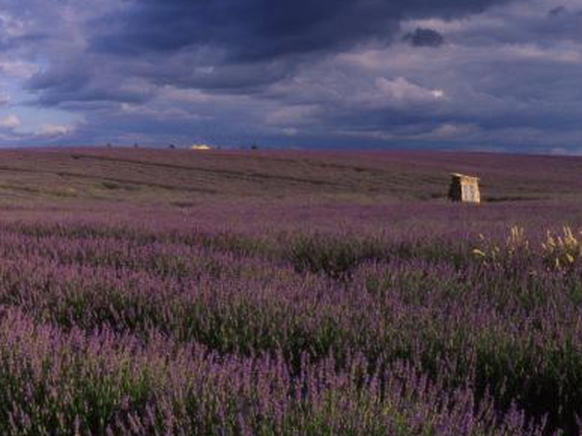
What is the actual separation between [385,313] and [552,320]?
65 cm

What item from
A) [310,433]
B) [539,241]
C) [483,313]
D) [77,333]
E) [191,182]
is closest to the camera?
[310,433]

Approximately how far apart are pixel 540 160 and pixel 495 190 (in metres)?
12.0

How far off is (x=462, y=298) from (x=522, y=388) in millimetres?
1194

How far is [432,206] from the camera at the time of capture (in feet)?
45.9

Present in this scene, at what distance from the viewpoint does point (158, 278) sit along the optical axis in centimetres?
467

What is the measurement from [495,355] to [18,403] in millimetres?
1608

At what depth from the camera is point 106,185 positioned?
22.1 meters

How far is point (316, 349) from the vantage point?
3.28 meters

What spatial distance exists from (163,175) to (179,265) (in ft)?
62.2

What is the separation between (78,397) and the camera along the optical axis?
2441 millimetres

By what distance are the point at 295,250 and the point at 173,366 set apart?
450 cm

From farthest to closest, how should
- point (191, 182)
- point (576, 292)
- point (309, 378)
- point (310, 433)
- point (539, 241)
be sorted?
point (191, 182) → point (539, 241) → point (576, 292) → point (309, 378) → point (310, 433)

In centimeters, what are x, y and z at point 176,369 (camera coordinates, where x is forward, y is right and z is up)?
(246, -34, -44)

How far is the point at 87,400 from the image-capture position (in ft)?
8.04

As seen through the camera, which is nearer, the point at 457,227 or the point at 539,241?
the point at 539,241

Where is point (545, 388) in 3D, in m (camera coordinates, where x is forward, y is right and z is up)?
(3.02, 0.86, -0.58)

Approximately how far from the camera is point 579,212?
39.5ft

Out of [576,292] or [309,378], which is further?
[576,292]

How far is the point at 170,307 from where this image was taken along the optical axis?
12.5 ft

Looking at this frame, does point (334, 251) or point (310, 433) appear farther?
point (334, 251)

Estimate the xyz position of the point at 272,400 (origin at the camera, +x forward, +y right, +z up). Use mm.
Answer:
(2114, -52, -452)

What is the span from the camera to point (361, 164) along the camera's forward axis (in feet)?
88.8
